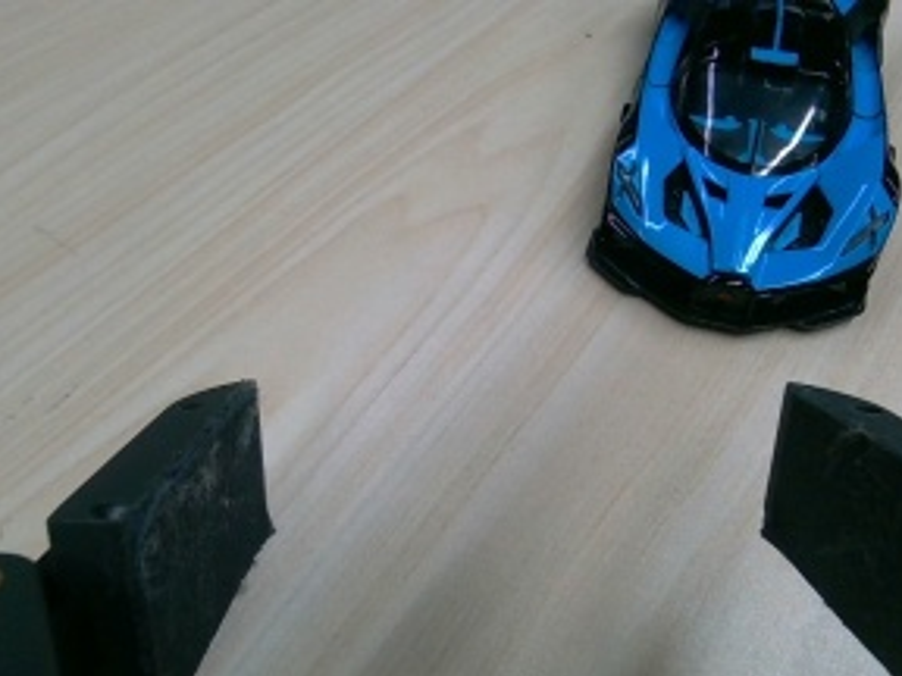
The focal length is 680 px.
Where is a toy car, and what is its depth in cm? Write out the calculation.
Pixel: (740, 236)
Edges: (612, 165), (894, 165)
Span in the image = 894 − 612 = 282 px
Real span ≈ 6.7 cm
Distance = focal length × real span / span in the image = 680 × 6.7 / 282 = 16.2 cm
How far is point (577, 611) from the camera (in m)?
0.13
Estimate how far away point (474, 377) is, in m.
0.16
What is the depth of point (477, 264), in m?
0.18
